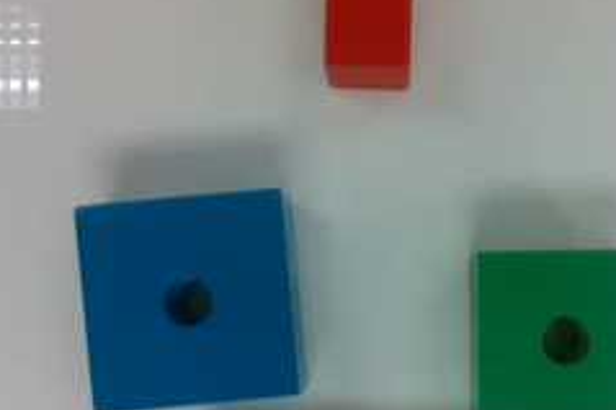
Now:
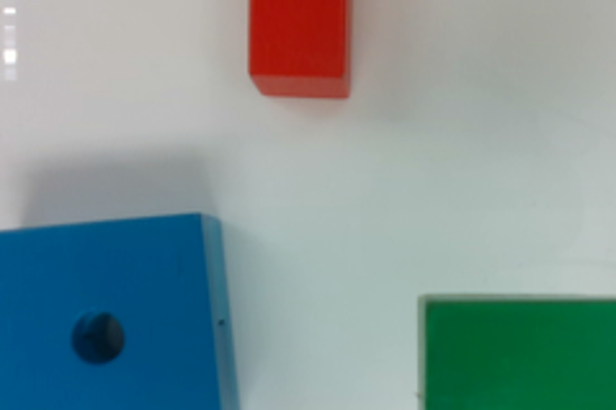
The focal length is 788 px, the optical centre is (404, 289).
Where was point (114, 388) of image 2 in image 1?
[201, 347]
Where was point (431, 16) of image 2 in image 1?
[482, 16]
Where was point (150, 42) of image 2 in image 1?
[229, 41]
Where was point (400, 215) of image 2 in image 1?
[454, 195]
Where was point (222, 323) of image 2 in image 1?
[296, 292]
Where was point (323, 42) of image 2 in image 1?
[390, 36]
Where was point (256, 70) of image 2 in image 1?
[331, 61]
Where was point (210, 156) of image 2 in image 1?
[281, 143]
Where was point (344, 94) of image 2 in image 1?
[405, 85]
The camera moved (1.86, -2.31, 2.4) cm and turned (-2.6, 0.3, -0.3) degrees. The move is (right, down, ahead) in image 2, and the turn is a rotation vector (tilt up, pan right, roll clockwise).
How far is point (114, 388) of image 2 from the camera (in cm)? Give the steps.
Same point in image 1: (201, 347)
Lens distortion: small
With the camera's turn undone = (201, 347) rotated by (2.6, -0.3, 0.3) degrees = (197, 310)
Shift in x = 197 − 114 = 83 px
Pixels from centre = 197 − 404 = -207 px
Depth = (focal length × move right − pixels from centre × move ahead) / shift = (788 × 1.86 − (-207) × 2.4) / 83 = (1465.68 − (-496.8)) / 83 = 1962.48 / 83 = 23.6 cm
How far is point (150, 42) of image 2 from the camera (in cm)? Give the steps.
Same point in image 1: (229, 41)
Lens distortion: small
With the camera's turn undone = (229, 41) rotated by (2.6, -0.3, 0.3) degrees = (223, 0)
Shift in x = 223 − 150 = 73 px
Pixels from centre = 223 − 404 = -181 px
Depth = (focal length × move right − pixels from centre × move ahead) / shift = (788 × 1.86 − (-181) × 2.4) / 73 = (1465.68 − (-434.4)) / 73 = 1900.08 / 73 = 26.0 cm
